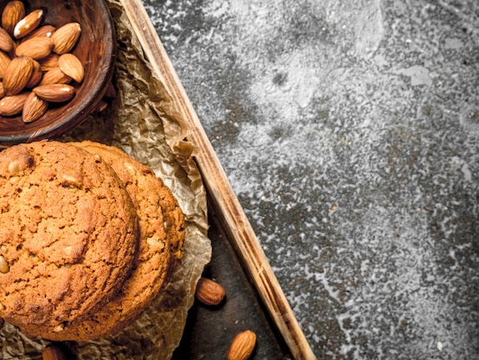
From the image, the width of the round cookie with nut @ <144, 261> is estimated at 8.6 centimetres.
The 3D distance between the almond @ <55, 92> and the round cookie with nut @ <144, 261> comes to 11.0 centimetres.
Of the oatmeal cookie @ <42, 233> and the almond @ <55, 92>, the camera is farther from the almond.
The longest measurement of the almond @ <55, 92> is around 2.3 centimetres.
